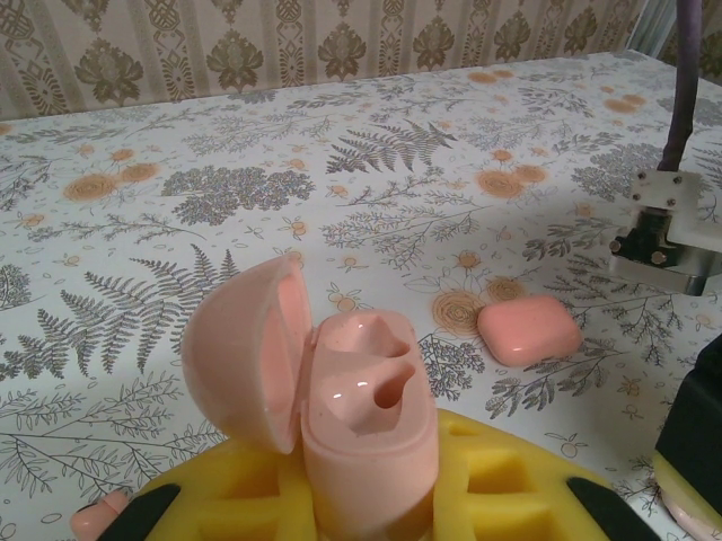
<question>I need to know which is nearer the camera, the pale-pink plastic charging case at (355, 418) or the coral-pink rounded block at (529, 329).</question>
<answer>The pale-pink plastic charging case.</answer>
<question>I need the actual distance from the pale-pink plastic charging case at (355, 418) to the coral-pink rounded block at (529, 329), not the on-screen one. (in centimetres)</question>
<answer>22.0 centimetres.</answer>
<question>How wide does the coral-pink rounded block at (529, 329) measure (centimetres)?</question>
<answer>5.9 centimetres.</answer>
